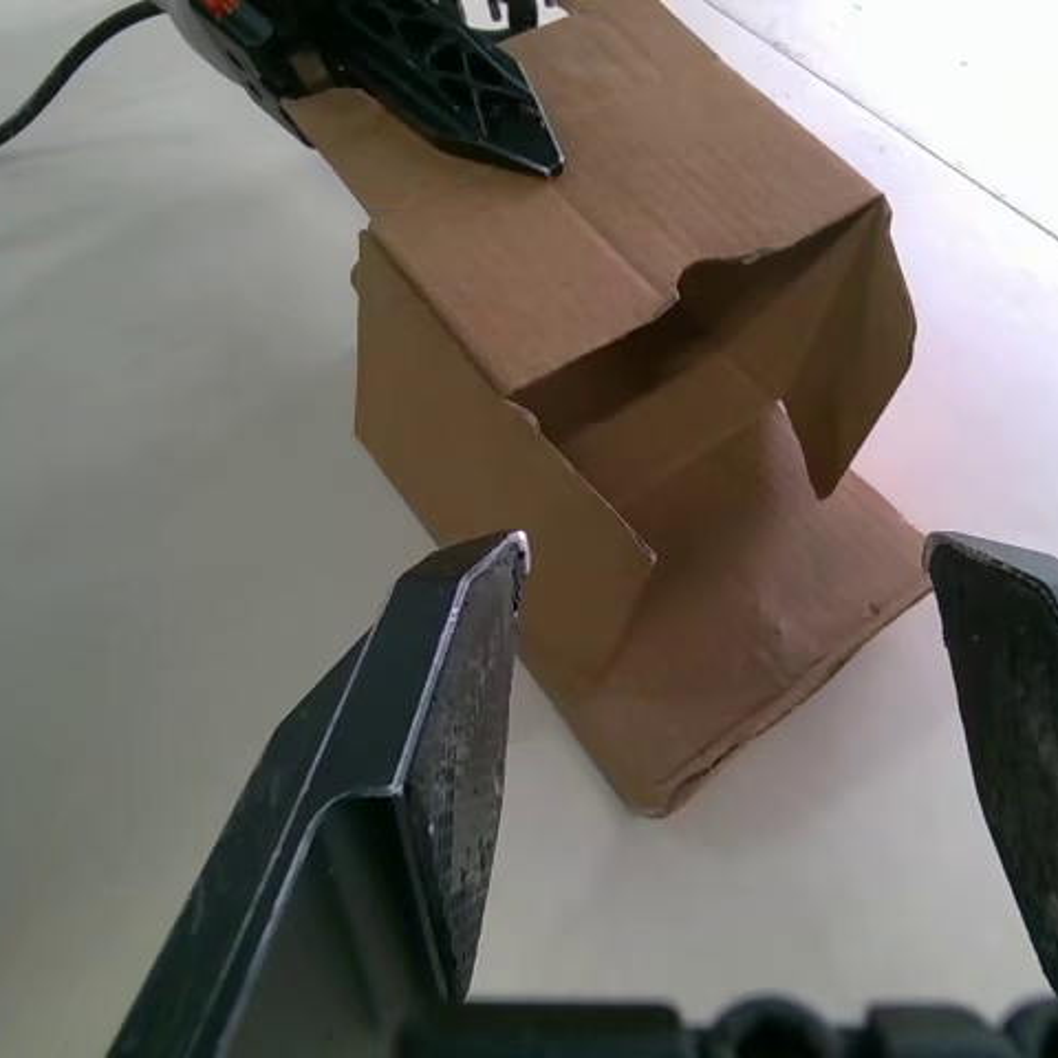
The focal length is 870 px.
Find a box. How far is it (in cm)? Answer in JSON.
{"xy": [697, 369], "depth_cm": 25.0}
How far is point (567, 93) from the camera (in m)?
0.208
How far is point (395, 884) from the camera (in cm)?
6.2
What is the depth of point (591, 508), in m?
0.172
